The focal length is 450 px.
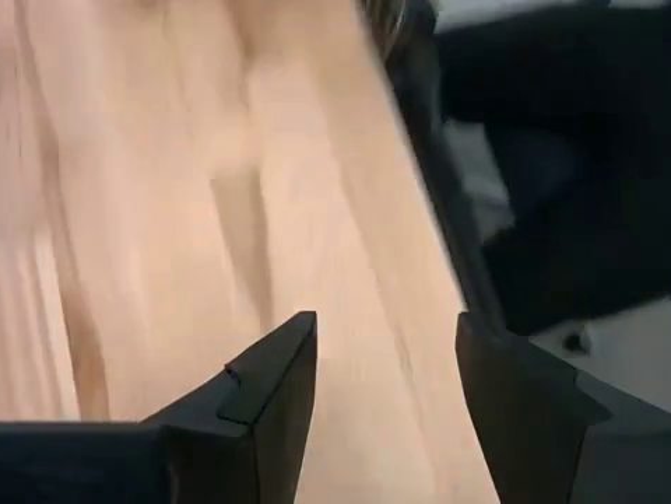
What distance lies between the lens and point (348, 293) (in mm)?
288

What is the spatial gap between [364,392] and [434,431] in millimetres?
49

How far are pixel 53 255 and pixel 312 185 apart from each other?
16.0cm

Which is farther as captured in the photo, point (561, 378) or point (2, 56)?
point (2, 56)

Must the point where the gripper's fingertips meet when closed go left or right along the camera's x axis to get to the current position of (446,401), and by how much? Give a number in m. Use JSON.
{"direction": "right", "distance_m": 0.055}

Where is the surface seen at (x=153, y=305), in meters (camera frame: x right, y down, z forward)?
(-0.106, 0.032, 0.268)

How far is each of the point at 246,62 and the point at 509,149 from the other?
0.418m

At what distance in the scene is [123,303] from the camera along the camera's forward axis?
0.266 metres

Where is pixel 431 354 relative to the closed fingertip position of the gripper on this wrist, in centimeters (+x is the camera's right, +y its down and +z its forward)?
(4.7, 4.5, 17.6)

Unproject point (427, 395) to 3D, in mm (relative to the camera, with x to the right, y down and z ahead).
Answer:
(57, 89, 277)

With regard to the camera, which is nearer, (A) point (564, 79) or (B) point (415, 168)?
(B) point (415, 168)

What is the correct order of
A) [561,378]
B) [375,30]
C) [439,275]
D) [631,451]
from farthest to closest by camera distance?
[375,30]
[439,275]
[561,378]
[631,451]

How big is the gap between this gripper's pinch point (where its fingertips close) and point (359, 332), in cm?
17.6

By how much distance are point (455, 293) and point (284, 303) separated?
0.113 metres

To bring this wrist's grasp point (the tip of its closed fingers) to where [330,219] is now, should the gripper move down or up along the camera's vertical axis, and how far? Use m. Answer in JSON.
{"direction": "up", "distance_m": 0.042}

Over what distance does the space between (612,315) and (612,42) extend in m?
0.332

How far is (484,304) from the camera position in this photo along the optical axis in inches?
11.74

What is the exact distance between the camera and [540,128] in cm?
59.5

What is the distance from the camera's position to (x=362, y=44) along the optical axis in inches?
13.53

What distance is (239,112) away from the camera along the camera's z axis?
0.313m

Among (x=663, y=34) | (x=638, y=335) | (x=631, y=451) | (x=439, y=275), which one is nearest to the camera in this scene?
(x=631, y=451)

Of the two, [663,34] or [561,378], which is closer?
[561,378]

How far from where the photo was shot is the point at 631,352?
999mm

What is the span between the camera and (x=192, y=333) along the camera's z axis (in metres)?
0.267

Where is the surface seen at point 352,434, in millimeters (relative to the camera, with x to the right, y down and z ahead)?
(11, 107, 264)

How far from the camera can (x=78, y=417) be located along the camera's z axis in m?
0.246

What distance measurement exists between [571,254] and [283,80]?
392 mm
